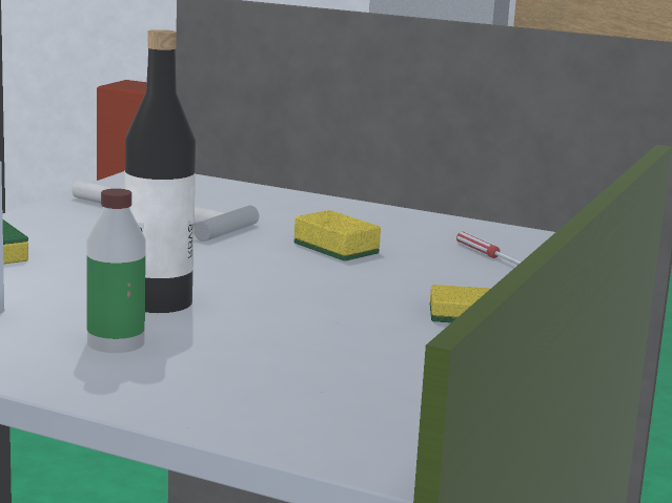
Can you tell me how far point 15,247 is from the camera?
5.149 feet

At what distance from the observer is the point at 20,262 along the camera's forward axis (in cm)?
158.1

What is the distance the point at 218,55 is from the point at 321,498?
1.175m

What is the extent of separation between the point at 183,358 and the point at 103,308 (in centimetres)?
9.4

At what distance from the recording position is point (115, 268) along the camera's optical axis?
4.229 ft

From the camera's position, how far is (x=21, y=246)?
157.4cm

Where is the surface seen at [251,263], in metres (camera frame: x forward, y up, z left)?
(1.626, -0.014, 0.104)

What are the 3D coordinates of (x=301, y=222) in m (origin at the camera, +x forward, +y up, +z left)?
(1.699, 0.038, 0.045)

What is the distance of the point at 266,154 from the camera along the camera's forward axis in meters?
2.129

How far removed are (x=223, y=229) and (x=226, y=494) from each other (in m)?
0.766

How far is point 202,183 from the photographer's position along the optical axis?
1997 millimetres

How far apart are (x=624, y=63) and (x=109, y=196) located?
0.874m

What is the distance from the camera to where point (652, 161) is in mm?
1661

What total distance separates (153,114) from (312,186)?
74.2 centimetres

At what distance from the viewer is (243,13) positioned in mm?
2084

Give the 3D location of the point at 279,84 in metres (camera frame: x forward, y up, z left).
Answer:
(2.089, 0.265, 0.090)

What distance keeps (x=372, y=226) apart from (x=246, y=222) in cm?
18.4

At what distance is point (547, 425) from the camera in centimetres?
133.9
